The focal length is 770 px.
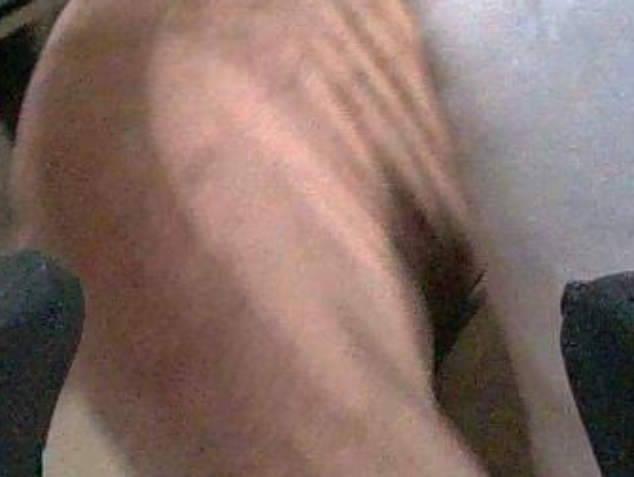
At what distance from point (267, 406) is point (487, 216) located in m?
0.134

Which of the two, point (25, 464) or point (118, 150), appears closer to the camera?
point (25, 464)

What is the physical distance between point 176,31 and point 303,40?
9.8 cm

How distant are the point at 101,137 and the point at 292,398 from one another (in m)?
0.188

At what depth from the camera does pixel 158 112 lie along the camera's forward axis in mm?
440

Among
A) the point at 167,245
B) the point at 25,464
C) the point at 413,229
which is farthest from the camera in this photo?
the point at 413,229

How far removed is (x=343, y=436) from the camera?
350 mm

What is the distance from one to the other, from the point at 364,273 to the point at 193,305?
0.561ft

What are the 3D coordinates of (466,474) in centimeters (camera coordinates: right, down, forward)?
(7.5, 11.8, 39.2)

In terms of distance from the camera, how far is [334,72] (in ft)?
1.825

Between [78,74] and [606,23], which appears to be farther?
[78,74]

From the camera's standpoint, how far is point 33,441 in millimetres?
82

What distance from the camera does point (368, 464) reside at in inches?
13.73

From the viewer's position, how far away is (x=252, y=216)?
1.357ft

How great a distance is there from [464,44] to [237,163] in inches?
5.79

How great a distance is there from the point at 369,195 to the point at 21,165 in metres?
0.245

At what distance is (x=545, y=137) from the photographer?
331mm

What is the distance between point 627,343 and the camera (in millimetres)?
90

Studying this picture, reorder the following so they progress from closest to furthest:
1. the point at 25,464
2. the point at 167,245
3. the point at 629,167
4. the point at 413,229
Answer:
the point at 25,464 → the point at 629,167 → the point at 167,245 → the point at 413,229

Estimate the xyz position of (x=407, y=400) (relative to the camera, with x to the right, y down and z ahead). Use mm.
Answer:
(46, 82, 394)

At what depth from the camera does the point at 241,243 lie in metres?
0.394

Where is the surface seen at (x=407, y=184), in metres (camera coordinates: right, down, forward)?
(0.070, -0.041, 0.598)

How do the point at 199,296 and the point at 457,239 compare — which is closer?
the point at 199,296
